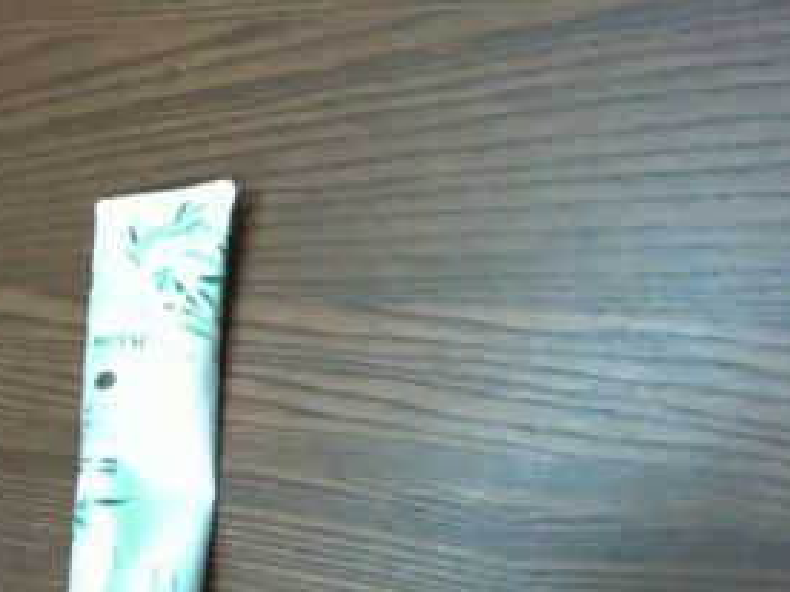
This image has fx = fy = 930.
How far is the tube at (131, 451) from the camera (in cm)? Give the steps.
Actual span ≈ 5.3 cm
Endpoints: (80, 448), (215, 458)
Span in pixels = √((215 − 80)² + (458 − 448)²) = 135 px
Distance from the camera = focal length × actual span / span in pixels = 930 × 5.3 / 135 = 36.5 cm
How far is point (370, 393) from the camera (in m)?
0.367
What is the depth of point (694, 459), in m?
0.325
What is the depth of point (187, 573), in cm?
36.3
